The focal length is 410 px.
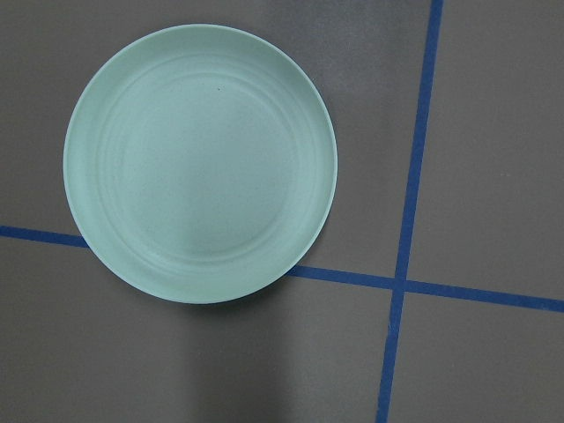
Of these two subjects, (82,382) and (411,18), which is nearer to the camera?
(411,18)

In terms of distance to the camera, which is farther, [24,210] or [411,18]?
[24,210]

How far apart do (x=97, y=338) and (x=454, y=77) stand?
1.298 ft

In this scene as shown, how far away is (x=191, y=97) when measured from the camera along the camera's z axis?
1.179 feet

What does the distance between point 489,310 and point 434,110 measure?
7.07 inches

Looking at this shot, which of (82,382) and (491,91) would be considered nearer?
(491,91)

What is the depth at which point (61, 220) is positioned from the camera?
1.229 ft

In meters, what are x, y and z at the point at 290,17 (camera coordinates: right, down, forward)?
(0.007, -0.171, 0.359)

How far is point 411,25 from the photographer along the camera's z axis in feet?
1.157

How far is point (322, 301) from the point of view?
14.19 inches

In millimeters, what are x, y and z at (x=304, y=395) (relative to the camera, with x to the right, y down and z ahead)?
(20, 165, 363)

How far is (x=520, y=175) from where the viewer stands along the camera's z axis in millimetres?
348

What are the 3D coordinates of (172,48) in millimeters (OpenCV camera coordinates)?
(-94, -139, 347)

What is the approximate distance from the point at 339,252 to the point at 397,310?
7.2 cm

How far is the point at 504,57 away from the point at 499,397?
0.963 ft

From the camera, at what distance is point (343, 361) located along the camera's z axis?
14.17 inches

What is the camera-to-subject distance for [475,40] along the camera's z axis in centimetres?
34.9

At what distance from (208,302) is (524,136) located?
0.994ft

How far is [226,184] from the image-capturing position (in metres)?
0.360

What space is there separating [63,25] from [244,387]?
369mm

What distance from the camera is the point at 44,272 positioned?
37.6 centimetres
